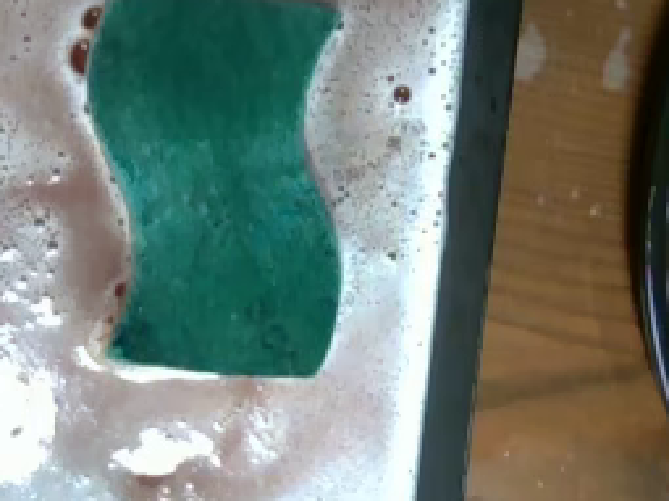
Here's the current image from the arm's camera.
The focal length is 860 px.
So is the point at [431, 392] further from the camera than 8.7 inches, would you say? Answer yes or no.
Yes
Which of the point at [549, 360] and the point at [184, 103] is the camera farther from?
The point at [549, 360]
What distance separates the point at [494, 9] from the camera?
10.3 inches
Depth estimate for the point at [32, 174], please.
10.1 inches
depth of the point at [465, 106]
10.7 inches
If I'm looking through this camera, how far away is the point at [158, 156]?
9.7 inches
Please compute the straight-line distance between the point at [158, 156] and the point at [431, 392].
4.7 inches
